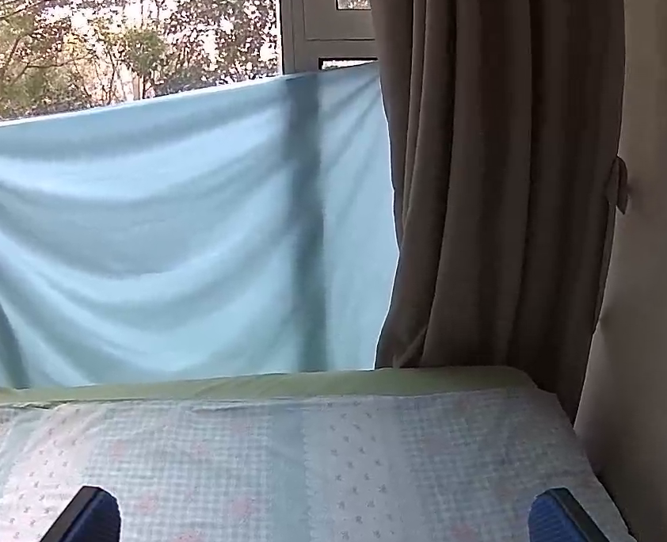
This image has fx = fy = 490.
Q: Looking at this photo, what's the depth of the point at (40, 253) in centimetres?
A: roughly 111.6 centimetres
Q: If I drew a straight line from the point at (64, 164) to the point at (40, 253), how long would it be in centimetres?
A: roughly 25.3 centimetres
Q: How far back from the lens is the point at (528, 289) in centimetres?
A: roughly 103.7 centimetres
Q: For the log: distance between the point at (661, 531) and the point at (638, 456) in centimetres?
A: roughly 17.2 centimetres
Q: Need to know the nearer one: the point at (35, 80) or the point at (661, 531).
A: the point at (661, 531)
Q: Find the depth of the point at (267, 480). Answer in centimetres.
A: roughly 77.3 centimetres
